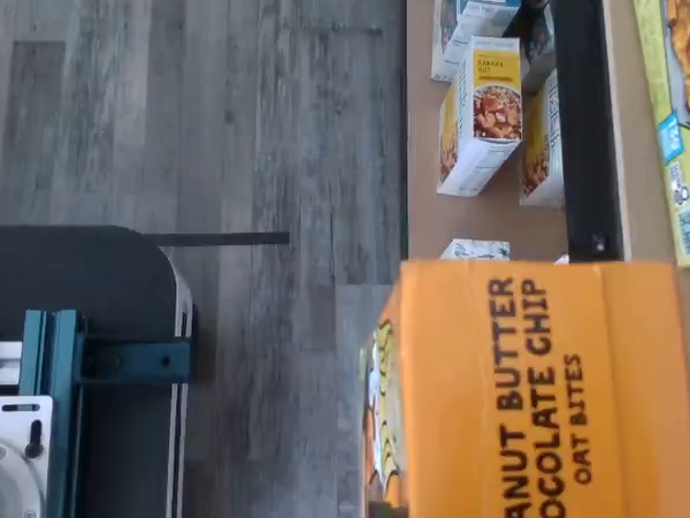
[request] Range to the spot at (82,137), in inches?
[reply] 42.1 inches, roughly.
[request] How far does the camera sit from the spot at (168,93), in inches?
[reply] 42.9 inches or so.
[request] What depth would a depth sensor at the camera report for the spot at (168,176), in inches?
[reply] Roughly 41.6 inches from the viewpoint.
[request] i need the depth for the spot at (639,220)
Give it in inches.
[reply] The camera is 12.2 inches from the spot at (639,220).
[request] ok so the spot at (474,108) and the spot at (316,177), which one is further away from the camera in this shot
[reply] The spot at (316,177) is farther.
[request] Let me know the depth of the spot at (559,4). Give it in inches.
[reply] It's 15.3 inches away.
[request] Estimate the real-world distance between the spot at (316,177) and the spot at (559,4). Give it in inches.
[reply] ~27.3 inches
